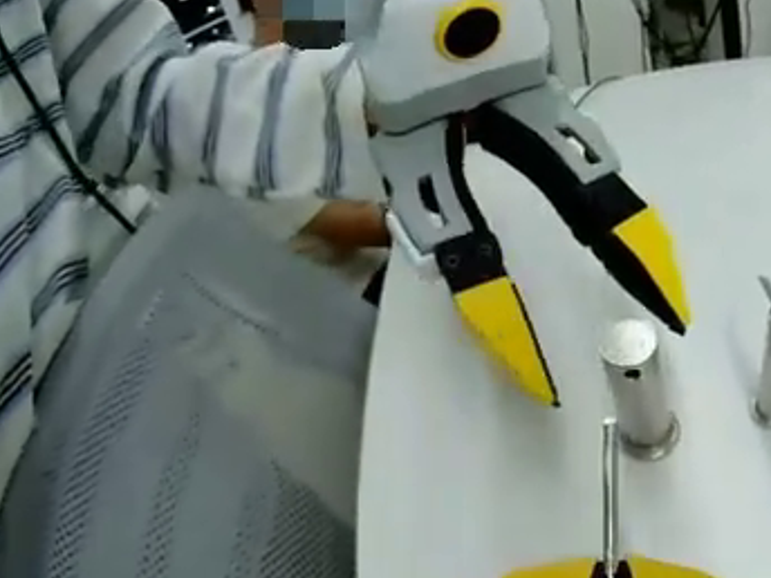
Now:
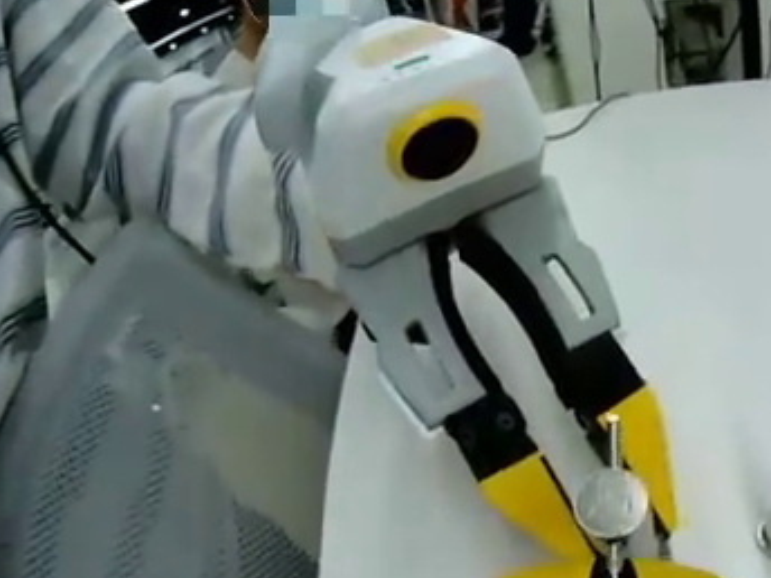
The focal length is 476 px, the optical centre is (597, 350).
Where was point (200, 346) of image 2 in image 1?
[242, 306]
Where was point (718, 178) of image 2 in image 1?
[705, 146]
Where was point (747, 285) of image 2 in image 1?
[735, 231]
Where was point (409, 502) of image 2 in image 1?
[444, 430]
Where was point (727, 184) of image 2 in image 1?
[713, 151]
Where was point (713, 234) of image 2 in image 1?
[703, 191]
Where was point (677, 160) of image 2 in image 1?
[667, 133]
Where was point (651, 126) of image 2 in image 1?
[641, 106]
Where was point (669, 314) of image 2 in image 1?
hidden
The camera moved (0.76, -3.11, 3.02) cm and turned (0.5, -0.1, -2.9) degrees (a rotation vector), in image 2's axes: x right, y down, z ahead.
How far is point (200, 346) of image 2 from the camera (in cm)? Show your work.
Match in image 1: (242, 306)
Lens distortion: too large to triangulate
Estimated depth ≈ 18.3 cm
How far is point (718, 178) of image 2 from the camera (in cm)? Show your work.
Match in image 1: (705, 146)
Lens distortion: too large to triangulate
Estimated depth ≈ 31.6 cm
